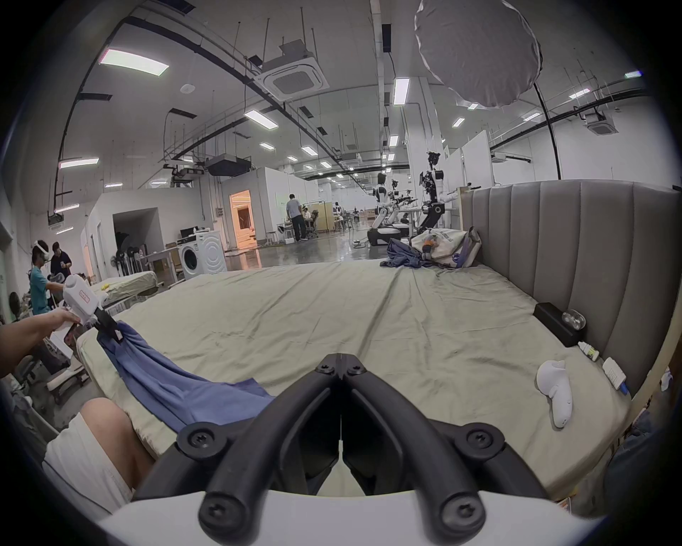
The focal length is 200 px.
Q: How far from the camera would you say the spot at pixel [209, 252] is in meters?
A: 2.82 m.
Q: Give me the range from the camera to the spot at pixel [182, 243]. Give it in meters.
A: 2.66 m.
Q: Which has the larger depth value, the spot at pixel [478, 135] or the spot at pixel [505, 352]?
A: The spot at pixel [478, 135].
Q: what is distance between the spot at pixel [505, 352] and the spot at pixel [209, 252]
Give it in meters.
A: 3.56 m.
